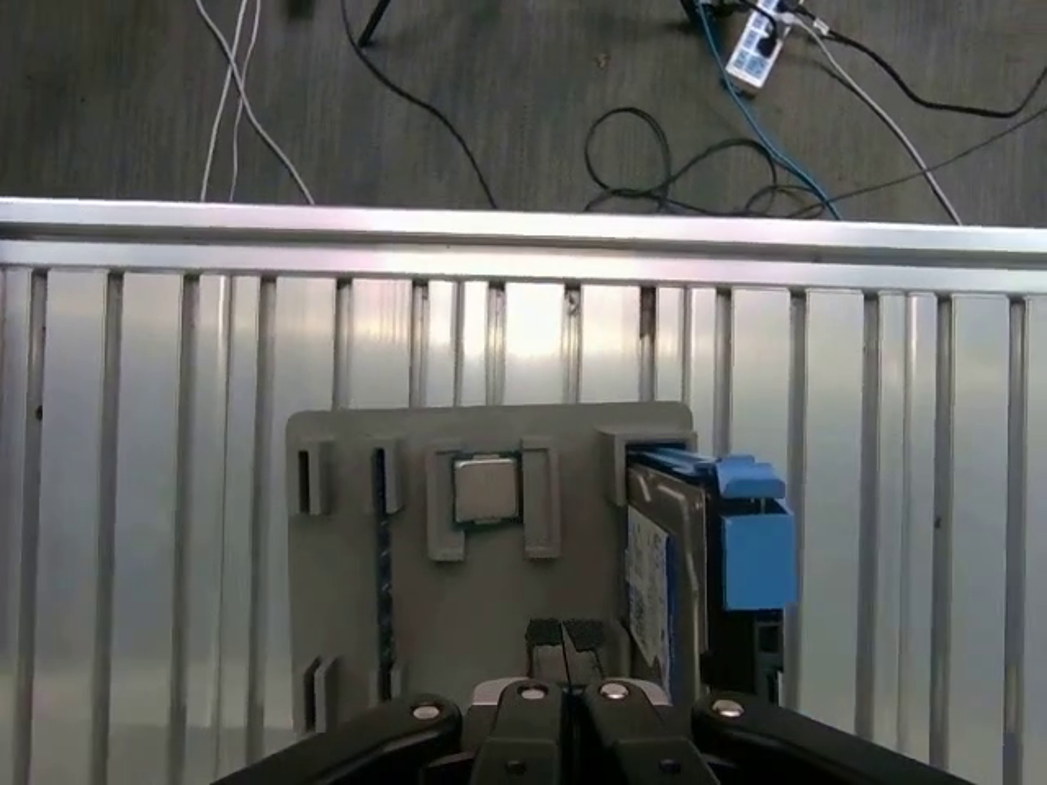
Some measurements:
1. From the camera's view, can you rule out the disk at (x=671, y=565) being to the right of the small square silver chip at (x=485, y=486)?
(A) no
(B) yes
A
2. To stop the small square silver chip at (x=485, y=486) from being pushed sideways into the disk at (x=671, y=565), which side of the small square silver chip at (x=485, y=486) should a stopper go on, right or left, as the camera sees it?
(A) right
(B) left
A
